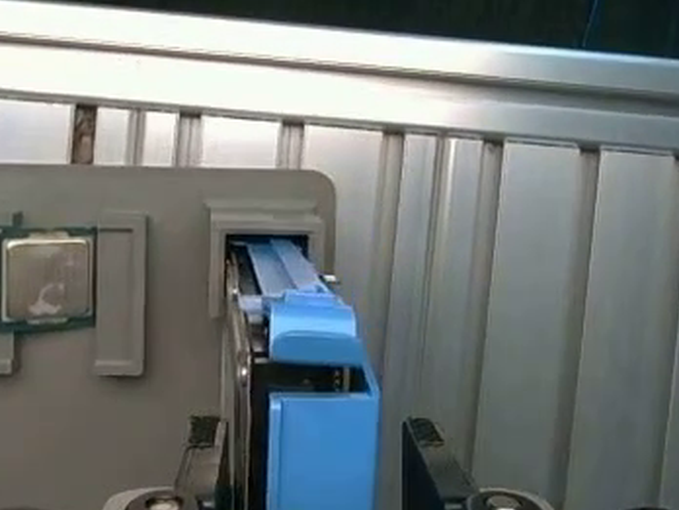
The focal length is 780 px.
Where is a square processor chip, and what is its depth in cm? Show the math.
Pixel: (43, 280)
Endpoints: (45, 231), (45, 329)
Size in pixels = 329 - 231 = 98 px
True size: about 3.5 cm
Distance = focal length * true size / size in pixels = 780 * 3.5 / 98 = 27.9 cm
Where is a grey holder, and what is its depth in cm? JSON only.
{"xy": [159, 210], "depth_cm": 28.5}
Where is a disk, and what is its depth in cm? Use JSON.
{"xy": [307, 405], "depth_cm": 14.1}
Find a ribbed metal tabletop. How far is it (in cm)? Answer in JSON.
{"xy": [625, 319], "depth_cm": 30.4}
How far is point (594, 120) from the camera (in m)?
0.302
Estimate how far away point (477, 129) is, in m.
0.300
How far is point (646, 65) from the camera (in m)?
0.302
